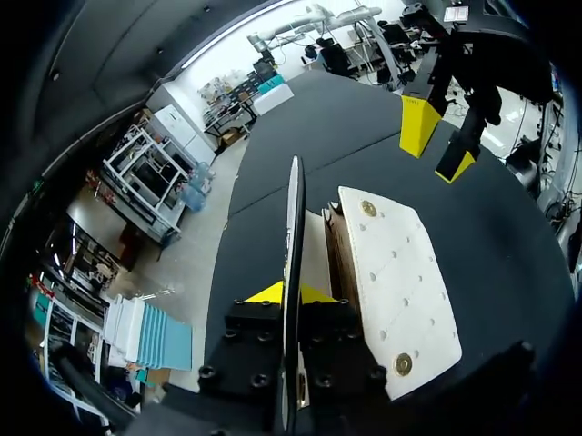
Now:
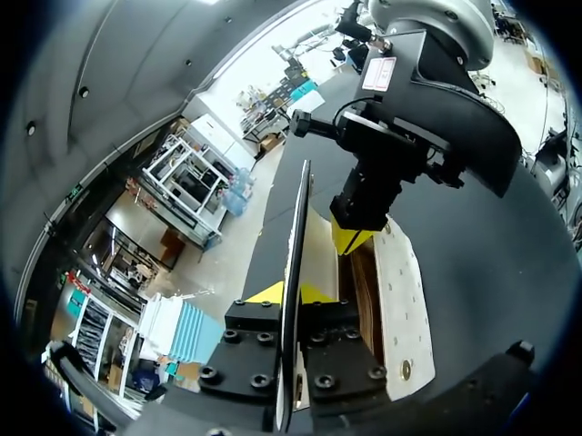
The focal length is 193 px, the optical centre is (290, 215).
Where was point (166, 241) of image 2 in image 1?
[125, 238]
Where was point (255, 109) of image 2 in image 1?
[220, 102]
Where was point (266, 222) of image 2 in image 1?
[231, 216]
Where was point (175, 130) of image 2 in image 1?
[138, 120]
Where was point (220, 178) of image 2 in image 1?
[179, 172]
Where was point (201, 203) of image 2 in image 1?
[160, 197]
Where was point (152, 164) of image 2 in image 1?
[112, 156]
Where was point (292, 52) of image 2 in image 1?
[267, 43]
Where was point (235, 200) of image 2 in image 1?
[193, 195]
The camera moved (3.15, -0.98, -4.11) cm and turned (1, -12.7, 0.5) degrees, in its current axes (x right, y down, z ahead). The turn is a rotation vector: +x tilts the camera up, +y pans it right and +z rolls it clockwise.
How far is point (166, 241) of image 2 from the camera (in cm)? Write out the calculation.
Same point in image 1: (125, 238)
Lens distortion: too large to triangulate
Depth ~ 434.2 cm
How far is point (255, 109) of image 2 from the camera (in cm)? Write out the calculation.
Same point in image 1: (220, 102)
Lens distortion: too large to triangulate
Depth ~ 476.4 cm
